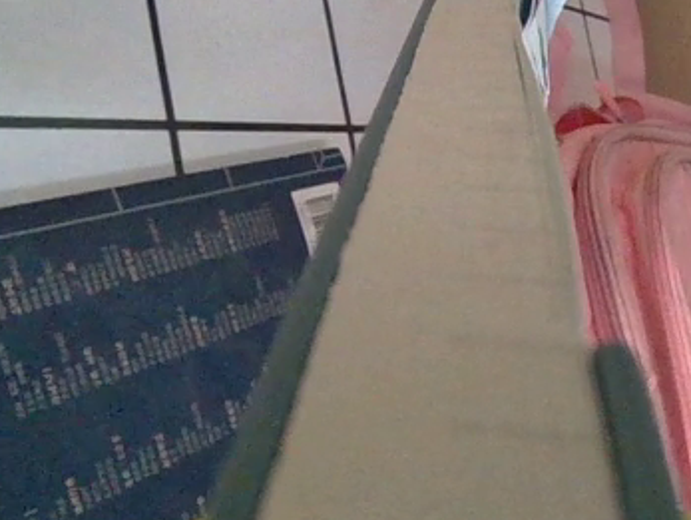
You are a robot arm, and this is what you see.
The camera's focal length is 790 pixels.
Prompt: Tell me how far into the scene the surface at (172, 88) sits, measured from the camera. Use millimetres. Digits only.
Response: 309

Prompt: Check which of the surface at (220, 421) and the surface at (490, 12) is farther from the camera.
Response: surface at (220, 421)

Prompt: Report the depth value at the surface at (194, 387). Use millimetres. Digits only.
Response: 282

